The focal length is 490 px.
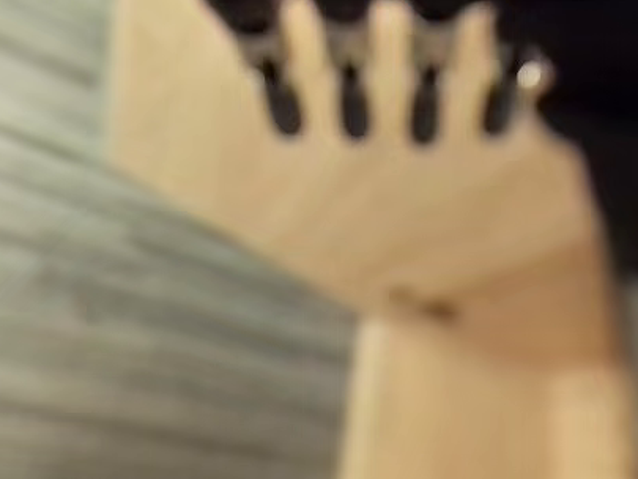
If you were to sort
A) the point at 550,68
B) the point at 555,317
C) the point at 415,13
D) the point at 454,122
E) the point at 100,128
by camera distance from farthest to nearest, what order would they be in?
the point at 100,128
the point at 555,317
the point at 454,122
the point at 415,13
the point at 550,68

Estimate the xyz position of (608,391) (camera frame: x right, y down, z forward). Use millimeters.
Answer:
(327, 170, 501)

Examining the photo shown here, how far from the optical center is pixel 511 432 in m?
0.495

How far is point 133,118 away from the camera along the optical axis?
1.661ft

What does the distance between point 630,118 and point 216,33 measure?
0.352m

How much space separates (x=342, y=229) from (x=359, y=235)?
0.058 ft

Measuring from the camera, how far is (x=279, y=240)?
0.536 m

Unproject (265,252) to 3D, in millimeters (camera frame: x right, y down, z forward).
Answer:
(-58, 17, 571)

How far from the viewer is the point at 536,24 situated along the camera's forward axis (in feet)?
0.203

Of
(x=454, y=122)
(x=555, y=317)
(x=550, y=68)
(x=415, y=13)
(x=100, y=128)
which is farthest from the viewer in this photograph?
(x=100, y=128)

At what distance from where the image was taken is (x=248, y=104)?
41.6 cm

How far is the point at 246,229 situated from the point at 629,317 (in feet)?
1.571

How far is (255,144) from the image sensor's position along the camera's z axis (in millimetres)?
444

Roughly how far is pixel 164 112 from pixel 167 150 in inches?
1.93

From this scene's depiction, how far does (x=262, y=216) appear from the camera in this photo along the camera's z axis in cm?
52.1

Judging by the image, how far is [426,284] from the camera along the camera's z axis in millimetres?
470

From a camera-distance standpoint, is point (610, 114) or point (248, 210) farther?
point (248, 210)

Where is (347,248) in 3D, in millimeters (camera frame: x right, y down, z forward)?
(28, 9, 489)

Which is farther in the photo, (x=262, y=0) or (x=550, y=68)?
(x=262, y=0)

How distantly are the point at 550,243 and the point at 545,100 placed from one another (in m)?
0.328

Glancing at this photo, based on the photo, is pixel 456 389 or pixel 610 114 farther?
pixel 456 389

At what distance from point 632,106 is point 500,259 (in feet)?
1.154

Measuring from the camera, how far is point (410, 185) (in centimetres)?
38.6
